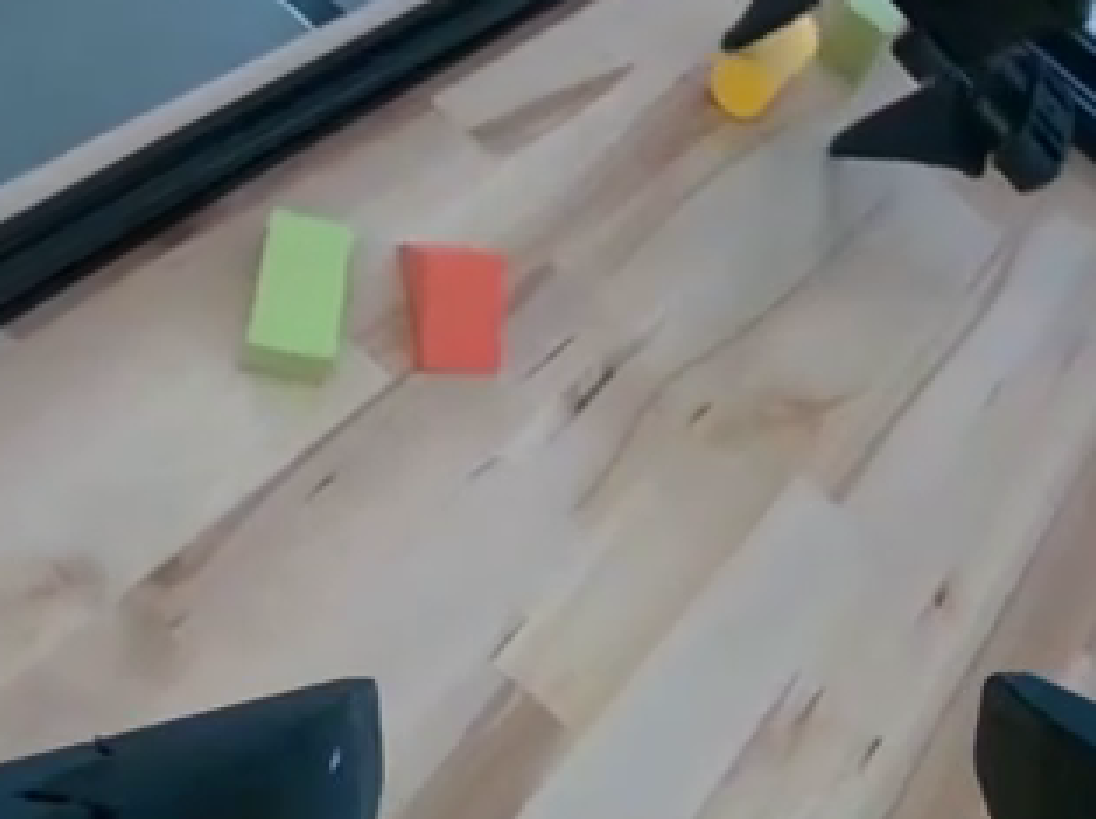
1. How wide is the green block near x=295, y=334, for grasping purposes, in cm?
3.0 centimeters
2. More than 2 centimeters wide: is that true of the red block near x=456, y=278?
yes
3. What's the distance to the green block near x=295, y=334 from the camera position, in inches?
15.1 inches
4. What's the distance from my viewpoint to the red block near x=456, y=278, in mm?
416 millimeters
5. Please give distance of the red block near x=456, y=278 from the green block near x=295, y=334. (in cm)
6.6 centimeters
